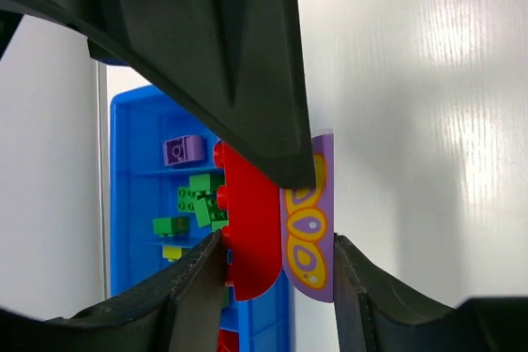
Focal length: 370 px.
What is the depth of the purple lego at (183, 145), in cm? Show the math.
True size ≈ 3.1 cm
Edges: (182, 137), (186, 162)
Size in the image = sqrt((186 - 182)^2 + (162 - 137)^2) = 25 px
Distance = focal length * true size / size in the image = 370 * 3.1 / 25 = 45.9 cm
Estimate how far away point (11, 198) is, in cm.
51.2
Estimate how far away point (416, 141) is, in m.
0.34
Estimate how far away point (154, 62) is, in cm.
10.3
